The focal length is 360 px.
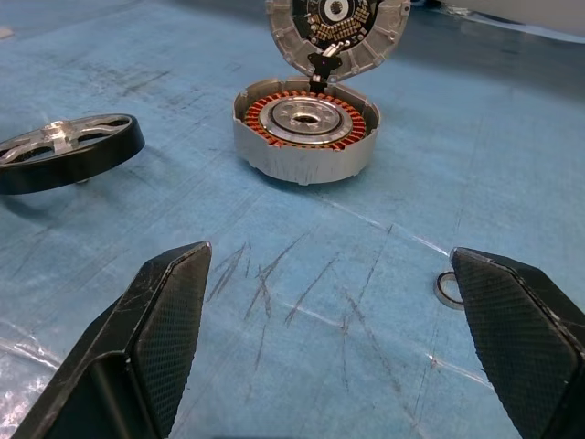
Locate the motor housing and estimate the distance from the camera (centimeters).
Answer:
(306, 128), 22.5 centimeters

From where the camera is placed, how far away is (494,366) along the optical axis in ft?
0.269

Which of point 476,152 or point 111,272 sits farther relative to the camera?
point 476,152

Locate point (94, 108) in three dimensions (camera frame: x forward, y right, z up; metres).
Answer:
(0.284, -0.152, 0.088)

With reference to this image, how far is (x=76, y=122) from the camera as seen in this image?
8.67 inches

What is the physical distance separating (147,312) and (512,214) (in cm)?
23.7

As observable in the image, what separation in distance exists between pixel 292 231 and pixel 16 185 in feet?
0.461

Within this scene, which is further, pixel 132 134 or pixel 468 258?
pixel 132 134

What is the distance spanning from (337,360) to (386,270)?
0.188 feet

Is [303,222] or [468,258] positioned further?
[303,222]

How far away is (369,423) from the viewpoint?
5.45 inches

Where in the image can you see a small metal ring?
[447,288]

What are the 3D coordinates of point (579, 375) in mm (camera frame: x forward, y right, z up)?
(58, 48, -26)

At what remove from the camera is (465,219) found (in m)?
0.222

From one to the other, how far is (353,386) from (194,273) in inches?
3.68

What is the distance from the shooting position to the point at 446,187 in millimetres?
245

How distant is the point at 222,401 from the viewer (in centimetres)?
14.1

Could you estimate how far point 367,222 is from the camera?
0.214m

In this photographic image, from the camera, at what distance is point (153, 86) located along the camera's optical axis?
317 mm
